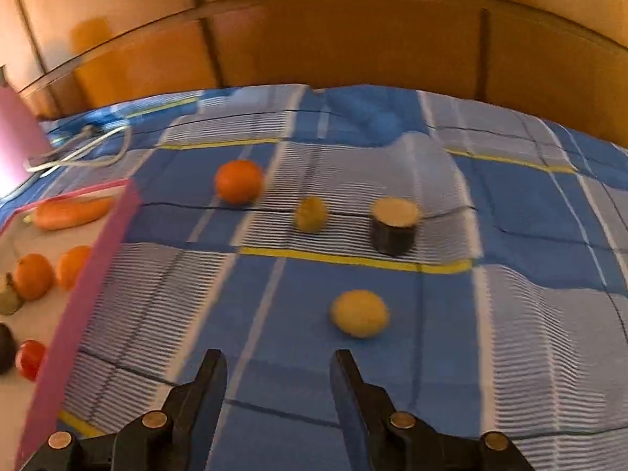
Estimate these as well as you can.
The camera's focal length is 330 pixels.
Query: A curtain drawn sideways across the camera's view hides the red tomato at (30, 354) sooner than the yellow round fruit at (359, 313). Was it drawn from the left or right?
Result: left
Query: Should the operator aim the camera further right or left to frame the red tomato at (30, 354) in the middle?
Result: left
